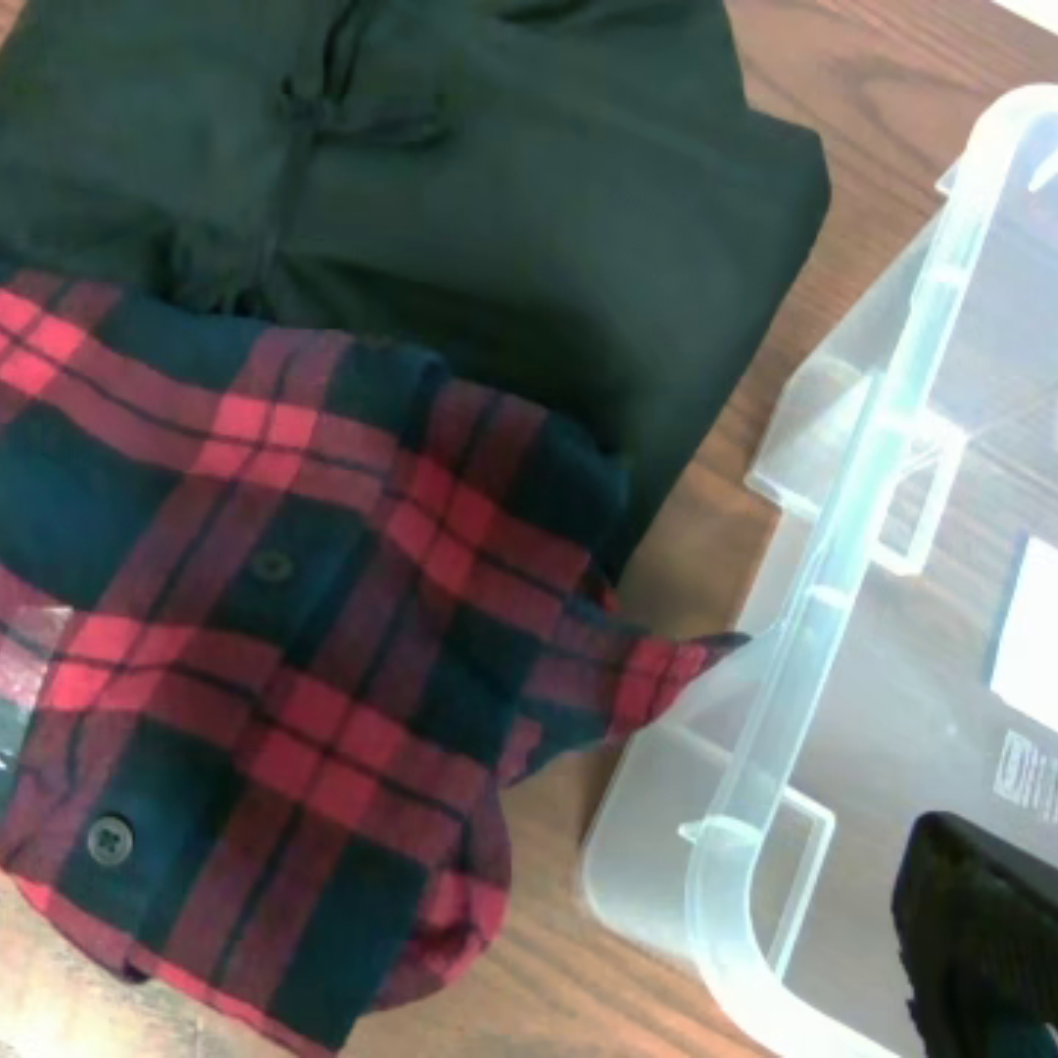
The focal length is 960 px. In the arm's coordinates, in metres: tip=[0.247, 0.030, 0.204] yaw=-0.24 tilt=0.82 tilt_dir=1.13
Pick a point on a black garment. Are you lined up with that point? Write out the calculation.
Black garment: pixel (480, 177)
Spot straight below the gripper: (294, 869)
Gap right in the picture ≈ 0.053 m
Gap up in the picture ≈ 0.223 m
Picture right, in the arm's axes = (cos(yaw), sin(yaw)) = (cos(-0.24), sin(-0.24)) = (0.971, -0.238)
Picture up, in the arm's axes = (-sin(yaw), cos(yaw)) = (0.238, 0.971)
Move = gap right × picture right + gap up × picture up = 0.053 × (0.971, -0.238) + 0.223 × (0.238, 0.971) = (0.105, 0.204) m
Target = tip + move = (0.247, 0.030) + (0.105, 0.204) = (0.352, 0.234) m
Length of the move = √(0.105² + 0.204²) = 0.229 m
Lined up (within 0.02 m)? 0.229 ≥ 0.02, so no
